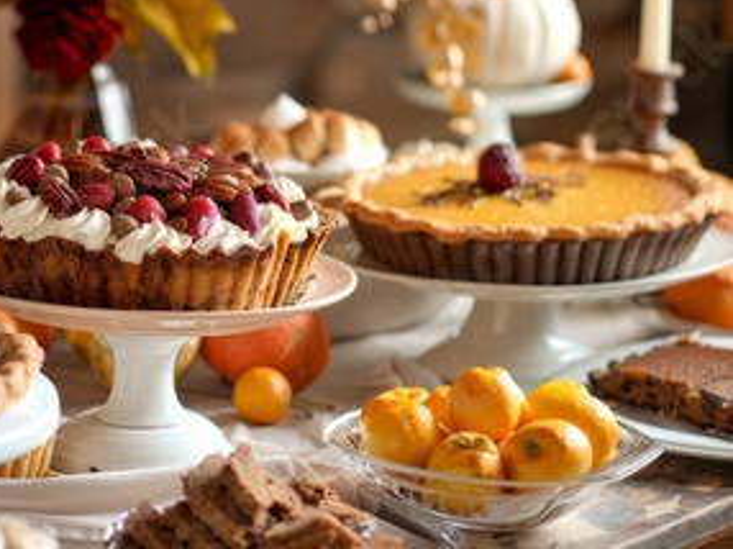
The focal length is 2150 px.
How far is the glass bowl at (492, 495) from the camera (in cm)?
186.8
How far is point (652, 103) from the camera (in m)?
2.80
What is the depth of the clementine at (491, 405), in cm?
190.2
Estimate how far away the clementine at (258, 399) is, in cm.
219.1
